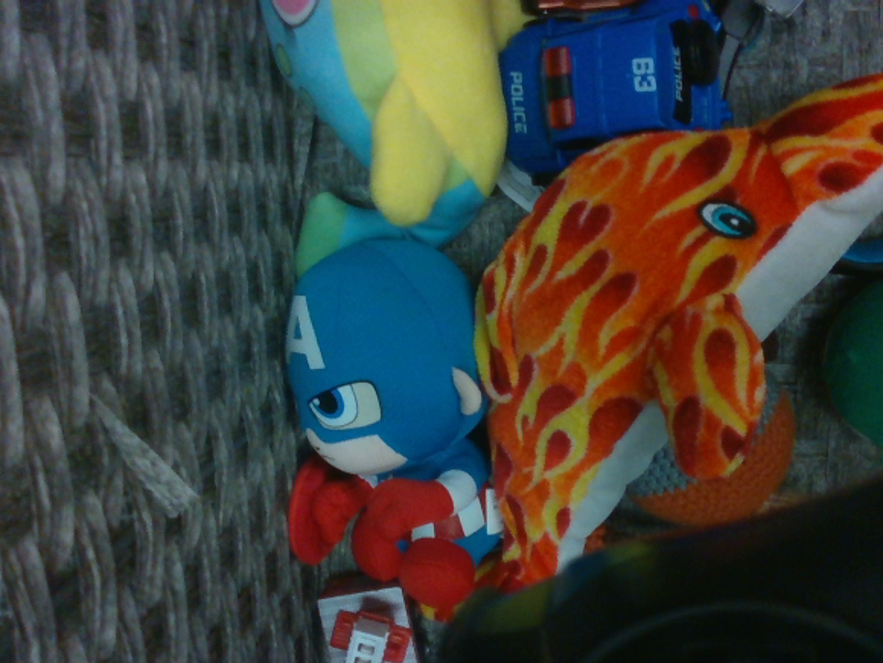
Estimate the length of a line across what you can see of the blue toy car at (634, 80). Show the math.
True size ≈ 8.4 cm
Opposite edges: (506, 103), (720, 66)
Size in the image = √((720 - 506)² + (103 - 66)²) = 217 px
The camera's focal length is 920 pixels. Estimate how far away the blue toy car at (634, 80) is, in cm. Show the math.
Depth = focal length × true size / size in the image = 920 × 8.4 / 217 = 35.6 cm
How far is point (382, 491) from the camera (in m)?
0.385
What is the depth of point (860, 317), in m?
0.379
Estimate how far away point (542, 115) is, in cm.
36.7
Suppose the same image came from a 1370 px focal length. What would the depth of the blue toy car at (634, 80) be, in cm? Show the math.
Depth = focal length × true size / size in the image = 1370 × 8.4 / 217 = 53.0 cm
